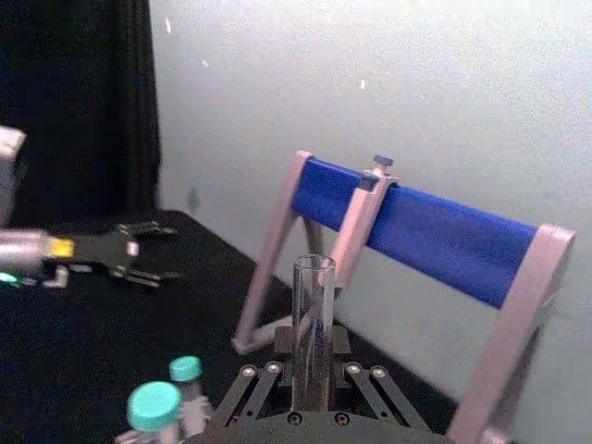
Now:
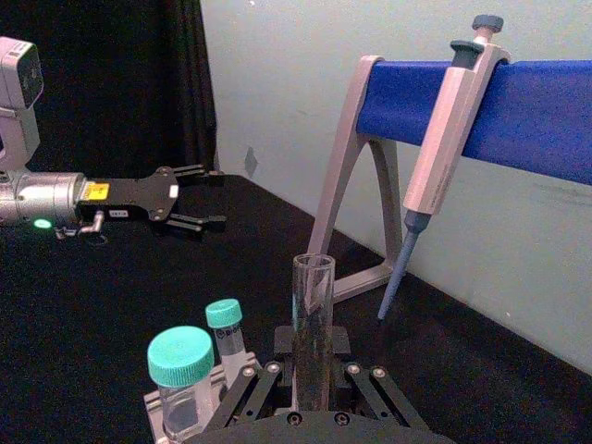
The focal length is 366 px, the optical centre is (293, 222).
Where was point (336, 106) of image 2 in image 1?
[275, 170]
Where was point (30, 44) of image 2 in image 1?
[24, 136]
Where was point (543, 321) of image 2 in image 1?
[426, 360]
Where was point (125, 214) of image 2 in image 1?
[86, 270]
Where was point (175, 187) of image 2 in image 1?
[134, 244]
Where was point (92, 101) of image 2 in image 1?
[34, 133]
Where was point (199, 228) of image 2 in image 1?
[156, 285]
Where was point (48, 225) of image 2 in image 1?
[11, 278]
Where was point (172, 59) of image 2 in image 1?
[121, 99]
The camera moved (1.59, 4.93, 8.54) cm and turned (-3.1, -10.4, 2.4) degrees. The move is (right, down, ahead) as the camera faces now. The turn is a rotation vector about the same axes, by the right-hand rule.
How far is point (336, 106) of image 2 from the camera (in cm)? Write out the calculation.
Same point in image 1: (275, 170)
Lens distortion: small
Without the rotation = (275, 170) rotated by (3.1, 10.4, -2.4) degrees = (339, 149)
Parallax in y = 149 - 106 = 43 px
Pixels from centre = 149 - 222 = -73 px
Depth = (focal length * move down - pixels from centre * move ahead) / parallax = (366 * 4.93 - (-73) * 8.54) / 43 = (1804.38 - (-623.42)) / 43 = 2427.8 / 43 = 56.5 cm
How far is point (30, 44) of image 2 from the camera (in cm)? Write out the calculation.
Same point in image 1: (24, 136)
Lens distortion: small
Without the rotation = (24, 136) rotated by (3.1, 10.4, -2.4) degrees = (109, 134)
Parallax in y = 134 - 44 = 90 px
Pixels from centre = 134 - 222 = -88 px
Depth = (focal length * move down - pixels from centre * move ahead) / parallax = (366 * 4.93 - (-88) * 8.54) / 90 = (1804.38 - (-751.52)) / 90 = 2555.9 / 90 = 28.4 cm
